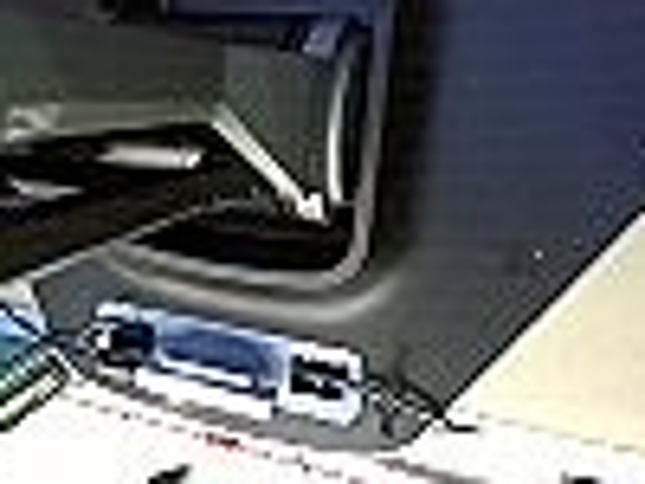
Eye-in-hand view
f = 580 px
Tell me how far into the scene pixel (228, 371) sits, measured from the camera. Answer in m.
About 0.474 m
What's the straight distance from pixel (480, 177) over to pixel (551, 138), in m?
About 0.047 m
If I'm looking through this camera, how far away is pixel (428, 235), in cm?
About 39.1 cm
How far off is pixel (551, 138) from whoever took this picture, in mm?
About 362 mm
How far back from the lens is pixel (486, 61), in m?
About 0.361 m
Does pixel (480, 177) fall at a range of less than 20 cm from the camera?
No
